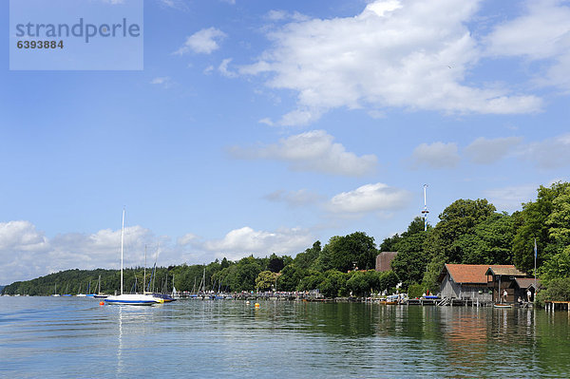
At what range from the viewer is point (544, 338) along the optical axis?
39531 millimetres

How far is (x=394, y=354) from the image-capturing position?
3158 centimetres

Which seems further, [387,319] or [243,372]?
[387,319]

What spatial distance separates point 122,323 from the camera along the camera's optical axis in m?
61.4

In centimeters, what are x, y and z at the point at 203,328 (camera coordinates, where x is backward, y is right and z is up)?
(-5309, -771, -1316)

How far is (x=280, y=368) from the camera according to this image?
2753cm

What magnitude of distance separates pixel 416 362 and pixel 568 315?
49075mm

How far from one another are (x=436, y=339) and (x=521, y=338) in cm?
599

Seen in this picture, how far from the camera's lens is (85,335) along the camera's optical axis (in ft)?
151

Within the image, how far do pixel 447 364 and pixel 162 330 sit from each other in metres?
30.2

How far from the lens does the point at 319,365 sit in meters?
28.1

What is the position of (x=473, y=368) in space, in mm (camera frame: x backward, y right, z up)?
(-26766, 9020, -8542)

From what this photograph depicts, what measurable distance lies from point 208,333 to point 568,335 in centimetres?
2786

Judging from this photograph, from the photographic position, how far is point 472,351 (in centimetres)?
3256

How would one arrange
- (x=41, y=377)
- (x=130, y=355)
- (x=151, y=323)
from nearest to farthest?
(x=41, y=377), (x=130, y=355), (x=151, y=323)

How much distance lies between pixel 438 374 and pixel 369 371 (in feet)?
10.3

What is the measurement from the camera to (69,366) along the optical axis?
93.8 feet

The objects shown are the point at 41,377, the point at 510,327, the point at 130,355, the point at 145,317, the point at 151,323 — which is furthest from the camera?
the point at 145,317

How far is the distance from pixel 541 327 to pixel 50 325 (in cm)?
4949

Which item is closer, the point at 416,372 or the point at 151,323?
the point at 416,372

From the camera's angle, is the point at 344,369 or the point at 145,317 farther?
the point at 145,317

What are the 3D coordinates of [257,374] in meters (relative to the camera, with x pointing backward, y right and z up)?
(-25.84, -1.25, -8.56)

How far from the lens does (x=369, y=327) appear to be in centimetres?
5150
